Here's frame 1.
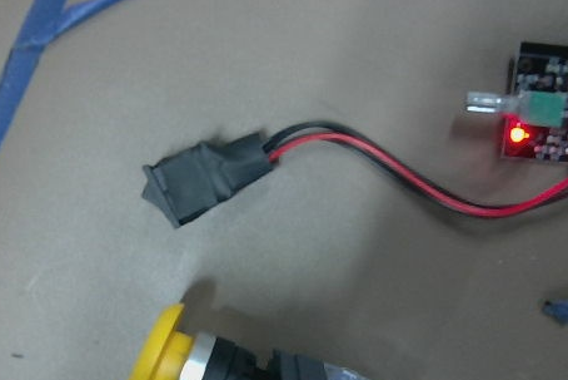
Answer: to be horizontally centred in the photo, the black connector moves right.
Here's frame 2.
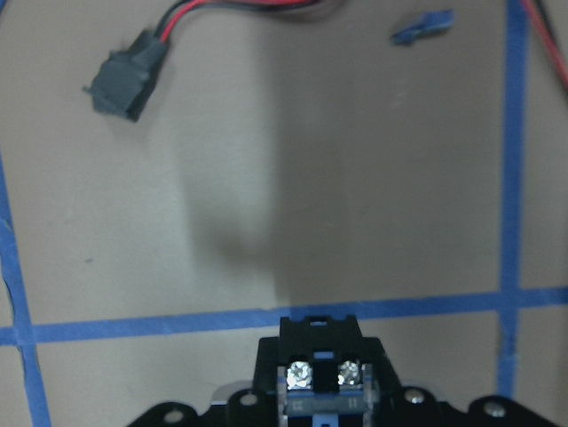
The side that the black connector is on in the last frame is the left.
